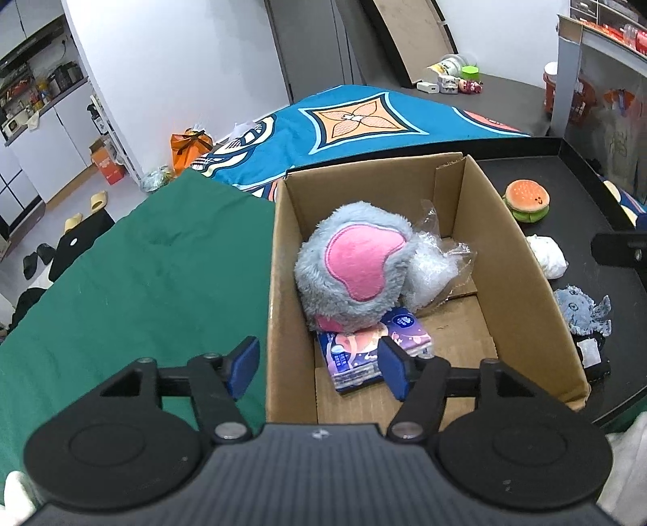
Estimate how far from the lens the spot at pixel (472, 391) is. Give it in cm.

about 8.6 centimetres

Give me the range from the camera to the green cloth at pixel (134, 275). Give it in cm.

about 34.0 centimetres

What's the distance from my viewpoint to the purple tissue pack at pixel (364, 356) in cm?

about 18.4 centimetres

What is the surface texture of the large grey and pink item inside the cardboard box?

soft and fluffy

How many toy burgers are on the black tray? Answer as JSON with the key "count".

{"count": 1}

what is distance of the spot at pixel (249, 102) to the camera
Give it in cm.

about 135.4 centimetres

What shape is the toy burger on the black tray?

It is rounded, like a bun with a domed top.

